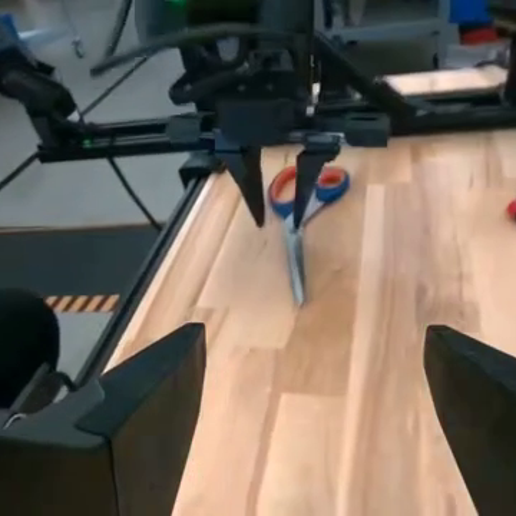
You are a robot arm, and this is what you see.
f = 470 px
the scissors at 295,235 along-axis offset from the gripper tips:
12.1 in
